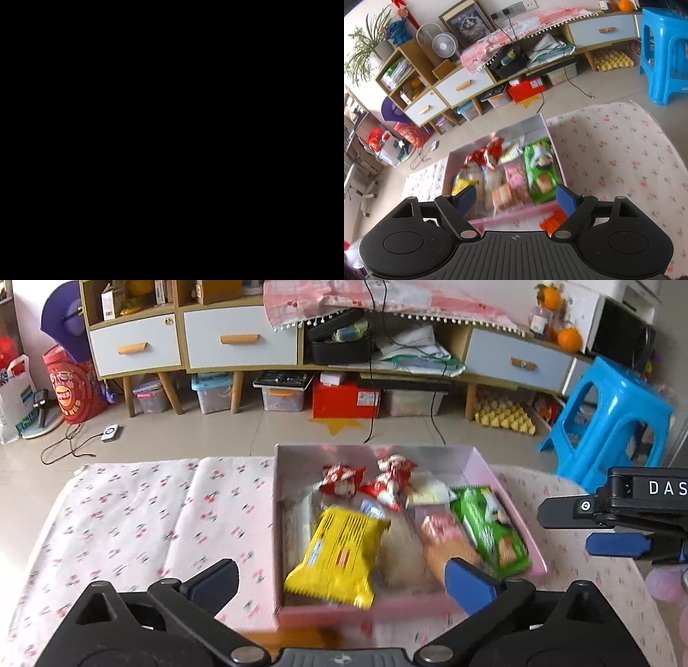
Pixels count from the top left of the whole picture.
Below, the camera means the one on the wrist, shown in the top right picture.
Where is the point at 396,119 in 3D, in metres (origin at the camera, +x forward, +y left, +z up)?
(1.046, 0.991, 0.241)

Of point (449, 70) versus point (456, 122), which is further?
point (456, 122)

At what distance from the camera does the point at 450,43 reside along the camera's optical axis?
0.77 m

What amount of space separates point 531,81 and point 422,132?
1.04 metres

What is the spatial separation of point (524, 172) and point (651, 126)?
265 millimetres

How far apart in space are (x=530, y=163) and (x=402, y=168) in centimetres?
162.3

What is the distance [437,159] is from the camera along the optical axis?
1084 millimetres

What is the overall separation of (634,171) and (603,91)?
70.7 centimetres

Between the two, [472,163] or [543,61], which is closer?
[472,163]

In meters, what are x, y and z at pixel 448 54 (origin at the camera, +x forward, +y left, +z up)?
(0.830, 0.433, 0.594)

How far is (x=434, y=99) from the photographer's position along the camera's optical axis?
0.96 meters

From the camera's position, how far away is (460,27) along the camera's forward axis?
780mm

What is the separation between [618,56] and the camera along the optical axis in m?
0.80

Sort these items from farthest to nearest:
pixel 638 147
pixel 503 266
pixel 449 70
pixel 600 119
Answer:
pixel 449 70
pixel 600 119
pixel 638 147
pixel 503 266

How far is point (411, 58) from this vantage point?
0.71m

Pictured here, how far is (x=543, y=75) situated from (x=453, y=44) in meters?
0.59

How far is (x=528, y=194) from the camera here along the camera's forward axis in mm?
245

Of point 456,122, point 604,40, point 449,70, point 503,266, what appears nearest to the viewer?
point 503,266

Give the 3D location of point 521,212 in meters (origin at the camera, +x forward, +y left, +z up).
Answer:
(0.213, -0.007, -0.089)

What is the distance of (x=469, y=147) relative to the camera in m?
0.37

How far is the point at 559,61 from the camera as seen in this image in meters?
0.79

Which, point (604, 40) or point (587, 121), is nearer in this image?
point (587, 121)

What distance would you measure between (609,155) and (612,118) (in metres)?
0.09
